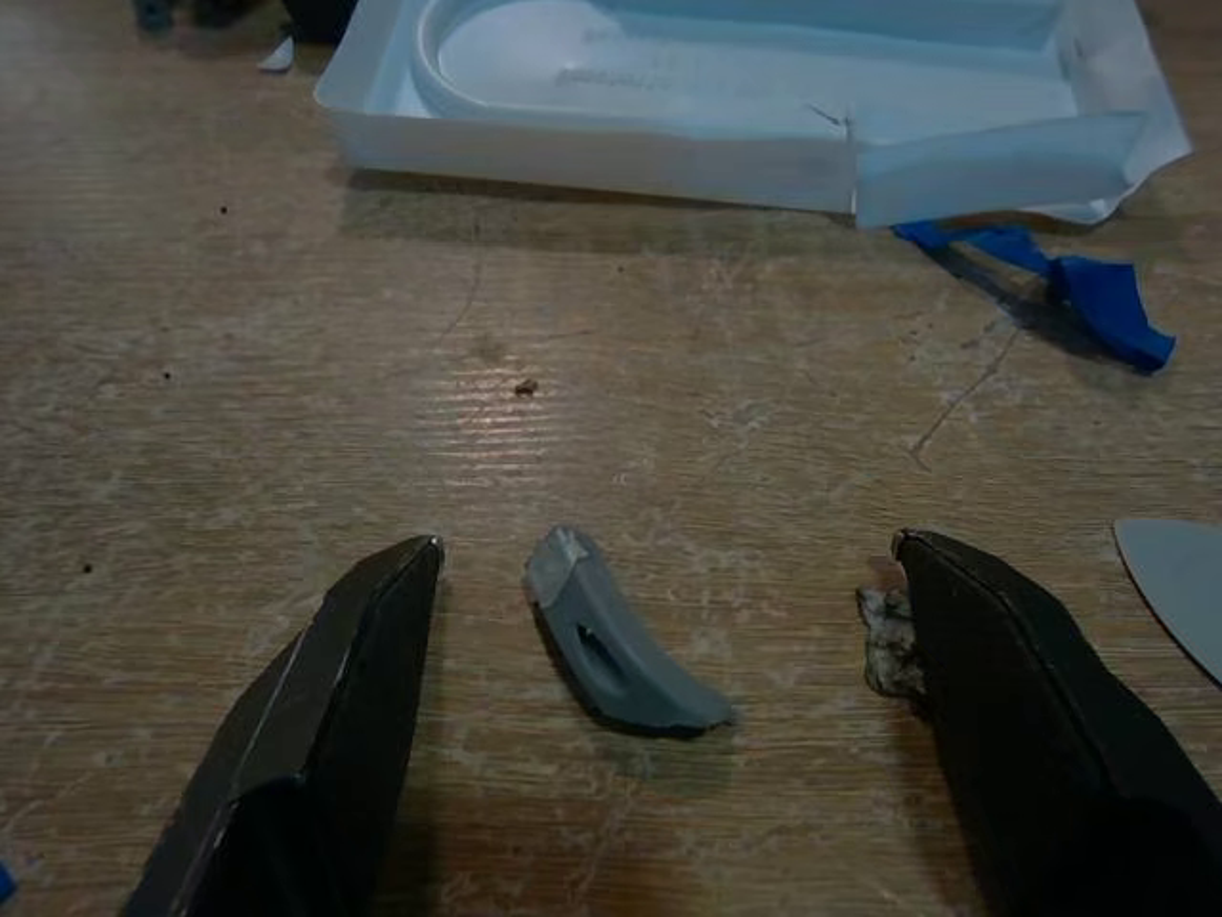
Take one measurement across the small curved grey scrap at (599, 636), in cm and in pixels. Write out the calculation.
True span ~ 3.1 cm
Opposite edges: (530, 554), (684, 737)
Span in the image = sqrt((684 - 530)**2 + (737 - 554)**2) = 239 px
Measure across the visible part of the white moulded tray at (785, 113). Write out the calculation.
True span ~ 17.3 cm
Opposite edges: (331, 113), (1177, 113)
Span in the image = 1177 - 331 = 846 px
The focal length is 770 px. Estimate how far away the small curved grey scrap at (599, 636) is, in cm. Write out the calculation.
Depth = focal length * true span / span in the image = 770 * 3.1 / 239 = 10.0 cm
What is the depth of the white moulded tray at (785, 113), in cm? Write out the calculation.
Depth = focal length * true span / span in the image = 770 * 17.3 / 846 = 15.7 cm
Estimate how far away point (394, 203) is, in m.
0.167
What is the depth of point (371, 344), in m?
0.142
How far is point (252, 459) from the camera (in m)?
0.125
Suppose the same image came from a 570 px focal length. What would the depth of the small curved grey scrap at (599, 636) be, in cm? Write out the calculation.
Depth = focal length * true span / span in the image = 570 * 3.1 / 239 = 7.4 cm
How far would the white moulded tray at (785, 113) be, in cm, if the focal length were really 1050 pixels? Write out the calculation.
Depth = focal length * true span / span in the image = 1050 * 17.3 / 846 = 21.5 cm
